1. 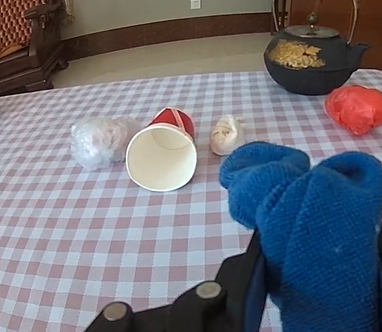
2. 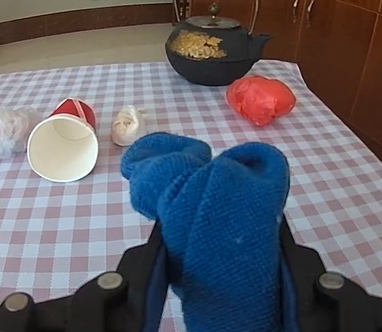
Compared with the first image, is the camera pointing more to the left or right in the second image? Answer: Right.
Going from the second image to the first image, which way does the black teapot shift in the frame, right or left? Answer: Right.
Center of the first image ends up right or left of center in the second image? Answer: Left.
